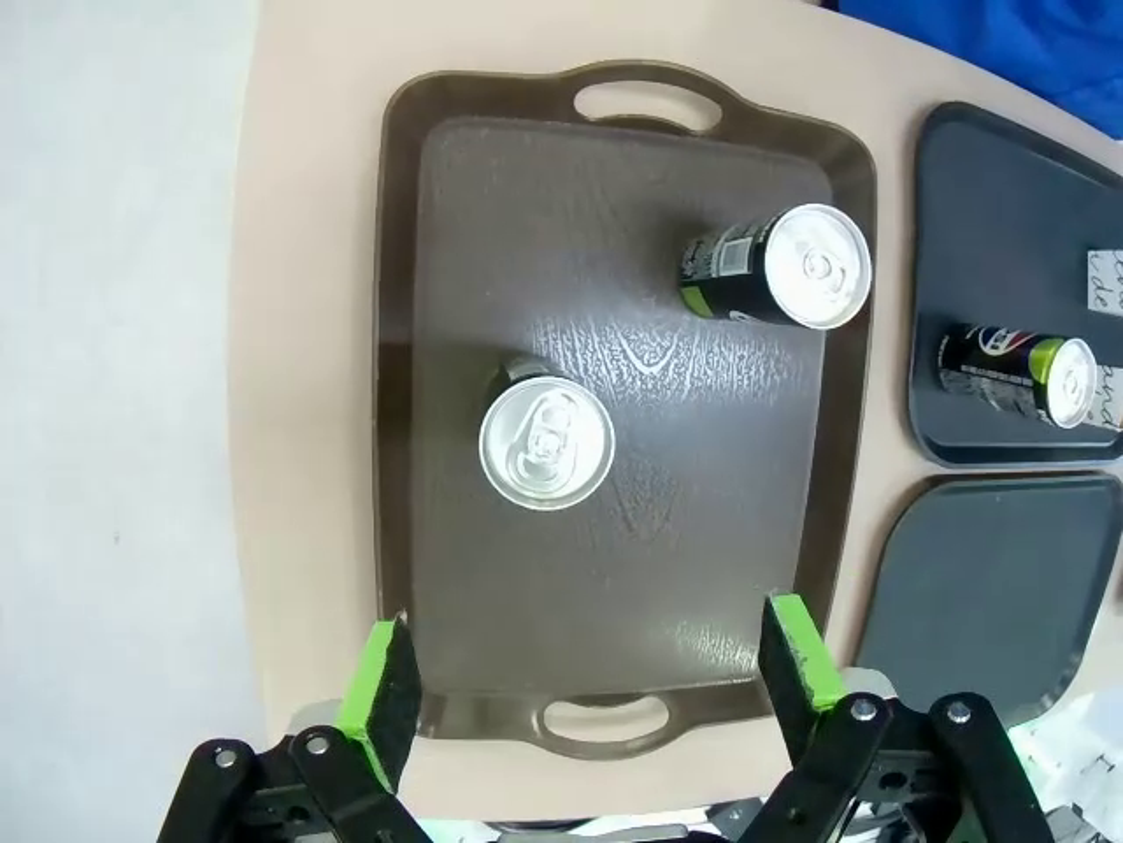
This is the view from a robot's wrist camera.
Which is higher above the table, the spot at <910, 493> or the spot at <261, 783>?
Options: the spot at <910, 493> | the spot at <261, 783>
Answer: the spot at <261, 783>
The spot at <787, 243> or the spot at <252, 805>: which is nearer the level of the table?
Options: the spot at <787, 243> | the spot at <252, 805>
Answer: the spot at <787, 243>
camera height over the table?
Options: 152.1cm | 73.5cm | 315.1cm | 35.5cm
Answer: 35.5cm
